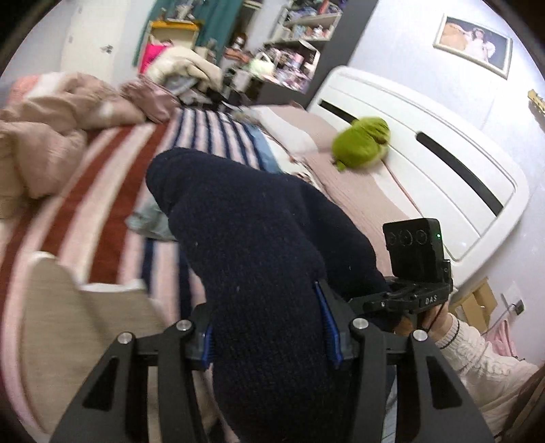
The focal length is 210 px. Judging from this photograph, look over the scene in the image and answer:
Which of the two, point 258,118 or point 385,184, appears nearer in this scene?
point 385,184

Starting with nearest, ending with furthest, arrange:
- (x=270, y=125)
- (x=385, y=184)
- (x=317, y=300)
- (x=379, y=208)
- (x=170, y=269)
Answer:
(x=317, y=300) → (x=170, y=269) → (x=379, y=208) → (x=385, y=184) → (x=270, y=125)

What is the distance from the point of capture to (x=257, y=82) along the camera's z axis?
4.199ft

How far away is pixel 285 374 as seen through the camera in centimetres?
6.8

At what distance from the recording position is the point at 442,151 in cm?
64.4

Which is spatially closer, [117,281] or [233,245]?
[233,245]

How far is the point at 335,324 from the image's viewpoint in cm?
7.7

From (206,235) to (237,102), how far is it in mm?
1790

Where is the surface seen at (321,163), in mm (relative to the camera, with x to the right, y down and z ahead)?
(211, -281, 833)

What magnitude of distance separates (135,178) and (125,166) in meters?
0.08

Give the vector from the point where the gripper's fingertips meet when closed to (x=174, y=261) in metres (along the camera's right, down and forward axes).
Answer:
(-0.178, 0.023, 0.224)

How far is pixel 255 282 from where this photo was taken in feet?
0.29

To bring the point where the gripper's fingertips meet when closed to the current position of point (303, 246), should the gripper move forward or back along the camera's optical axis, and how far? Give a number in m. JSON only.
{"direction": "back", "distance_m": 0.020}

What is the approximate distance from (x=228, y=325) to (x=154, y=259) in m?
0.33

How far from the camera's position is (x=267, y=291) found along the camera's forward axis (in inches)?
3.46

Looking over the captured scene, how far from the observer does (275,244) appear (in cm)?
10.4

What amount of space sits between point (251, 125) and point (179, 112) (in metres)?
0.42

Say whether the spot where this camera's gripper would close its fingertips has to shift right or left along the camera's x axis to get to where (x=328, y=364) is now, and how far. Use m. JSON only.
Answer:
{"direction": "right", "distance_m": 0.024}

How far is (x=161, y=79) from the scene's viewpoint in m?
1.09

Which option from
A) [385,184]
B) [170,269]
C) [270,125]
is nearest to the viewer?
[170,269]

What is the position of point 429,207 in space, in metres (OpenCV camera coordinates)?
(0.692, -0.101, 0.719)

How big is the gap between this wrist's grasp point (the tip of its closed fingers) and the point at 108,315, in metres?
0.22

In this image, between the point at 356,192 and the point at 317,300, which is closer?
the point at 317,300

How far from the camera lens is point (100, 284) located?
0.25 meters

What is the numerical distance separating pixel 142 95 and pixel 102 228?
64.1cm

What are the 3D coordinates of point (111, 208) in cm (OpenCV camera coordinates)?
(-36.2, -5.0, 37.0)

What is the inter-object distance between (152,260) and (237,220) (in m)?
0.31
